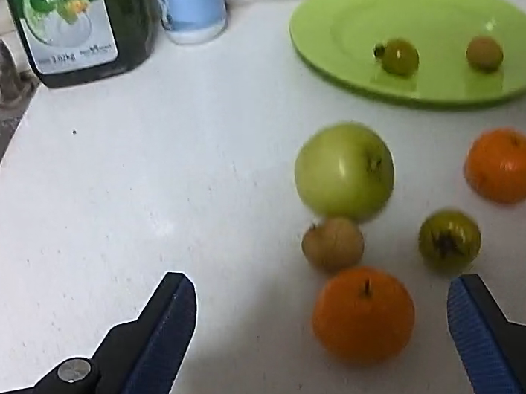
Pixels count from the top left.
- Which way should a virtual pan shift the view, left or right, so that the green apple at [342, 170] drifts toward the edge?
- left
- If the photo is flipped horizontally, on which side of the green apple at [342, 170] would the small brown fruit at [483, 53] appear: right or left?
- left
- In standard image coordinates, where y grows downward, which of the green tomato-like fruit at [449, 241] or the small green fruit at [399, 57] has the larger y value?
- the green tomato-like fruit
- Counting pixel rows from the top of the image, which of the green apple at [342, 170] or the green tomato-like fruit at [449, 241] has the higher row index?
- the green tomato-like fruit
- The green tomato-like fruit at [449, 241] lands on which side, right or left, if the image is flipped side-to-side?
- left
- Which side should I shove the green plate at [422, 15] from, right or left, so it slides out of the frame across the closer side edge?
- left
